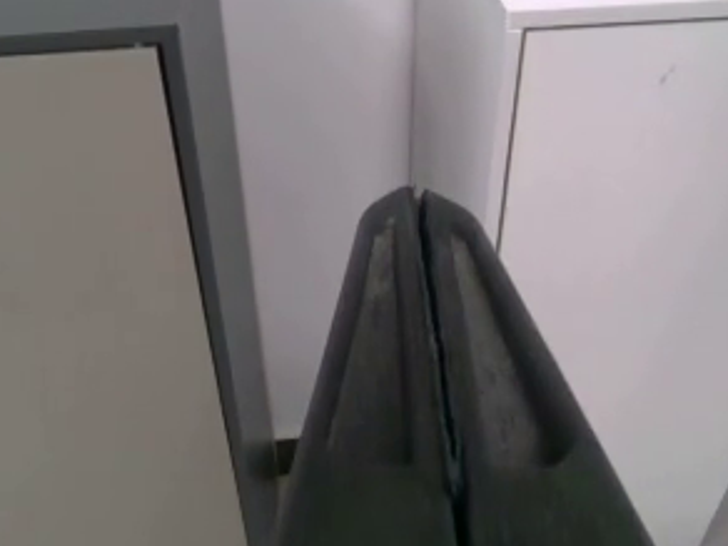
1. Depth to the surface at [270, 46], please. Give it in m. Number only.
0.745
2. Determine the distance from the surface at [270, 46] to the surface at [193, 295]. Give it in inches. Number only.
11.9
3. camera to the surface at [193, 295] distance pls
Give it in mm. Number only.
544
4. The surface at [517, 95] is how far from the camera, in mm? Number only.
470
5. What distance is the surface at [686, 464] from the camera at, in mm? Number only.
722
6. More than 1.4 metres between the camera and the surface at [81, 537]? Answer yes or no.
no
